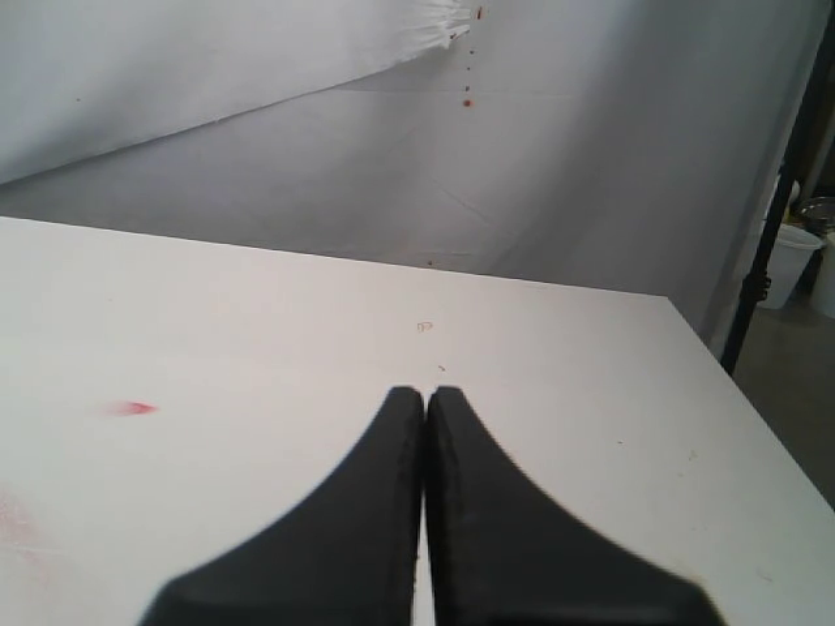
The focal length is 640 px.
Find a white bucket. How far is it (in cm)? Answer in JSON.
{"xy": [796, 244], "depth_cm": 248.1}
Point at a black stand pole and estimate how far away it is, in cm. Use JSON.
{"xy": [754, 286], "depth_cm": 98.8}
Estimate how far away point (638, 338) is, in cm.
63.5
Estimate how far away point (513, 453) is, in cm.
45.0
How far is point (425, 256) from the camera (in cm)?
101.7
